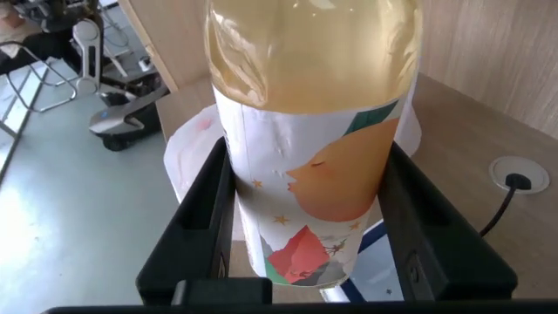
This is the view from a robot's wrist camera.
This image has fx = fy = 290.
<question>Does the surface at (44, 137) lie farther from the camera than the bottle at pixel (315, 131)? Return a boolean.</question>
<answer>True</answer>
<question>How much further from the lens than the surface at (462, 133) is the surface at (85, 87)? Reply in plain English.</question>
<answer>Depth difference is 1.23 m.</answer>
<question>How far from the camera would you say the surface at (476, 56) is? Reply in plain English.</question>
<answer>Estimated at 0.40 m.</answer>
<question>What distance is there between the bottle at pixel (315, 131) and the surface at (37, 173)? Reply in plain English.</question>
<answer>My estimate is 2.42 m.</answer>
<question>The surface at (57, 222) vs the surface at (37, 173): is the first one nearer the camera? Return a boolean.</question>
<answer>True</answer>
<question>Find the distance between the surface at (98, 167) and the camera. Reply in plain English.</question>
<answer>Maybe 1.79 m.</answer>
